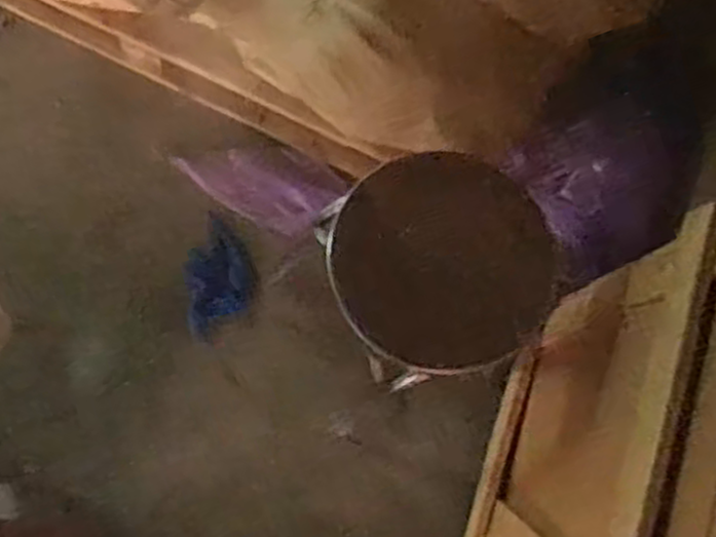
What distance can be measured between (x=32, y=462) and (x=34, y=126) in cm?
63.8

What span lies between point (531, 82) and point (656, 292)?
0.442 m

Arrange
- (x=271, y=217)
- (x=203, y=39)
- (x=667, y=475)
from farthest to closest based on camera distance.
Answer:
(x=271, y=217) → (x=203, y=39) → (x=667, y=475)

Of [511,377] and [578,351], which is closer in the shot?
[578,351]

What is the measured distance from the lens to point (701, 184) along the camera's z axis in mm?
1181

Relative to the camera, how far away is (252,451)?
54.41 inches

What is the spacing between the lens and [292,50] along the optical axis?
1212mm

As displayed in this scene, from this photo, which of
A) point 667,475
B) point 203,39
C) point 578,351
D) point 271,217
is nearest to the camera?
point 667,475

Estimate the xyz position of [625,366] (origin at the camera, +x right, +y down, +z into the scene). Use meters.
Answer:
(0.298, 0.114, 1.013)

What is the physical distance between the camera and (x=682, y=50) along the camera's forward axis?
3.717 feet

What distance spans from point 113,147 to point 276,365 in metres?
0.499

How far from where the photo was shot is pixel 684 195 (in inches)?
47.55

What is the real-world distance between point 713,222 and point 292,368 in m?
0.719

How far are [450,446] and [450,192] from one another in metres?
0.504

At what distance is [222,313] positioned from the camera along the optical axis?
4.614ft

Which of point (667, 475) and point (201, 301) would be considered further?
point (201, 301)

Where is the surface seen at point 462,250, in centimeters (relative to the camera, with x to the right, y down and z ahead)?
(12.5, -2.4, 109.5)

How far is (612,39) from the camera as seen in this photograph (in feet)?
3.938

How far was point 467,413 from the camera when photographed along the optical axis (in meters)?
1.394

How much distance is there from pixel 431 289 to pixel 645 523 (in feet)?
1.296

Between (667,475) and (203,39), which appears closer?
(667,475)

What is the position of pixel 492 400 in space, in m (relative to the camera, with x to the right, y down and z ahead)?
(0.206, 0.218, 1.388)

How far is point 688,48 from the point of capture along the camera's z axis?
3.693ft
